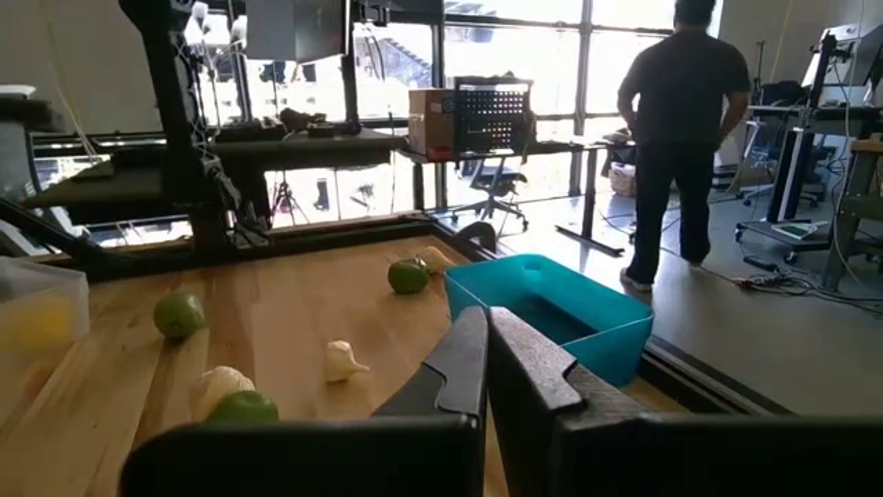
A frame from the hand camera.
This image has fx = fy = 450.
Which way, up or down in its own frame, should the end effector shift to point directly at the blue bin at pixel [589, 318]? down
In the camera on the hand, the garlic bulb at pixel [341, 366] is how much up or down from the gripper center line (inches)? down 7.1 inches
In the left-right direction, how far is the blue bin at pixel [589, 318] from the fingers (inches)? right 5.1 inches
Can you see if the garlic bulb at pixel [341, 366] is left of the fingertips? yes
